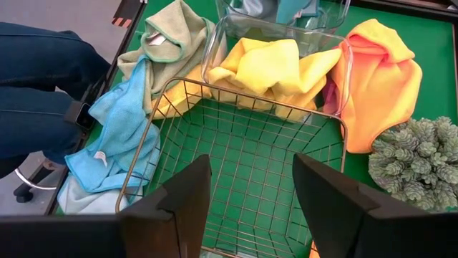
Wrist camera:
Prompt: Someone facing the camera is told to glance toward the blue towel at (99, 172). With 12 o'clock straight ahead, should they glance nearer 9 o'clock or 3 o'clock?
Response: 3 o'clock.

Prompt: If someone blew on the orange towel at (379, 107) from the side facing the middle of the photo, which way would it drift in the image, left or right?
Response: Right.

